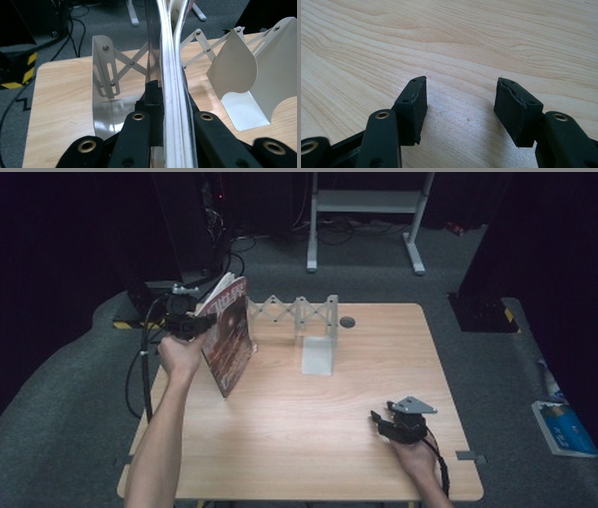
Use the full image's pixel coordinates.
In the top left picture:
Operator: How far is the divider at column 105, row 69 from where the picture was taken, in centimeters? Digits only.
Robot: 24.5
Operator: The glossy pages at column 171, row 87 — depth, in centimeters? Digits only.
Robot: 7.7
Operator: What distance separates the surface at column 38, row 110 from the camera, in centimeters? Digits only.
Robot: 31.2
